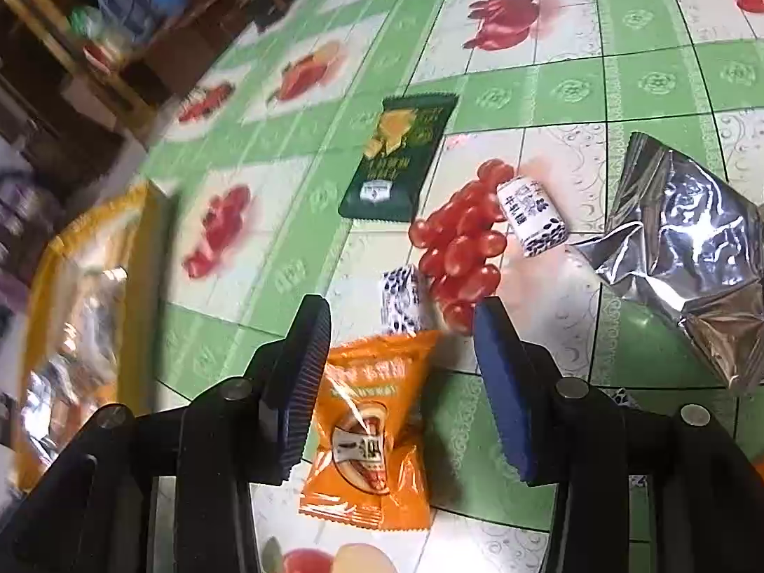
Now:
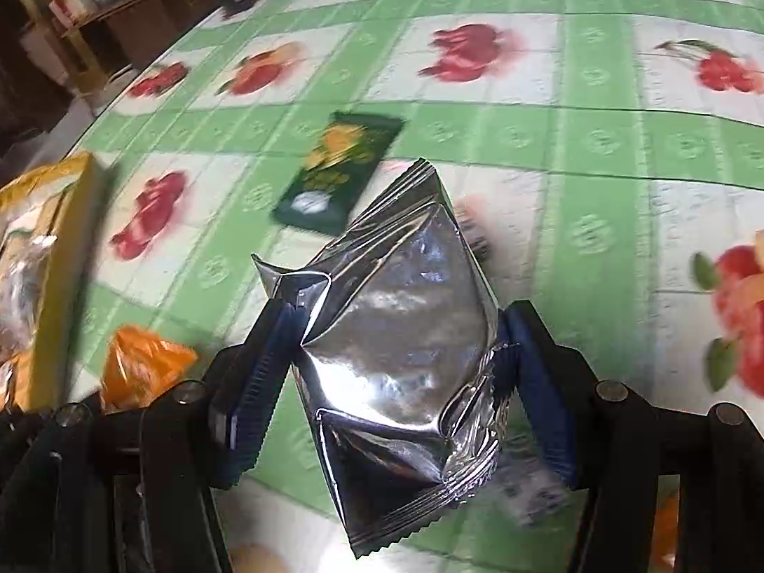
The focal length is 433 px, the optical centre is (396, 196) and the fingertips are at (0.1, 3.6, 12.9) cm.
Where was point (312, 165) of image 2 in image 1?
[373, 154]
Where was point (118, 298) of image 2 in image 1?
[197, 317]
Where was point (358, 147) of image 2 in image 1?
[415, 129]
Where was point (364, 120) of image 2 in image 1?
[416, 101]
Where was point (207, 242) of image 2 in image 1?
[279, 247]
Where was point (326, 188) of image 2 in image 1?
[389, 175]
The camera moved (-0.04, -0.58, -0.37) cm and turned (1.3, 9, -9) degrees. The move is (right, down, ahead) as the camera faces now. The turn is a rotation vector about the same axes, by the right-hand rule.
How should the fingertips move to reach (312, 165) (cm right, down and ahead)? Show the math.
Same point in image 1: (373, 154)
Lens distortion: too large to triangulate
Depth ≈ 26.4 cm
Right of the camera = (x - centre x) × depth / focal length = (312 - 396) × 26.4 / 433 = -5.1 cm
Down from the camera = (y - centre y) × depth / focal length = (165 - 196) × 26.4 / 433 = -1.9 cm
Offset = (right, down, depth) - fingertips = (-5.1, -1.9, 26.4) - (0.1, 3.6, 12.9) = (-5.2, -5.5, 13.5) cm
Is that point where the fingertips would close? no
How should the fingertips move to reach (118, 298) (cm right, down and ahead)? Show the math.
Same point in image 1: (197, 317)
Lens distortion: too large to triangulate
Depth ≈ 24.8 cm
Right of the camera ≈ -19.2 cm
Down from the camera ≈ 7.1 cm
Offset = (right, down, depth) - fingertips = (-19.2, 7.1, 24.8) - (0.1, 3.6, 12.9) = (-19.3, 3.5, 11.9) cm
Is that point where the fingertips would close? no
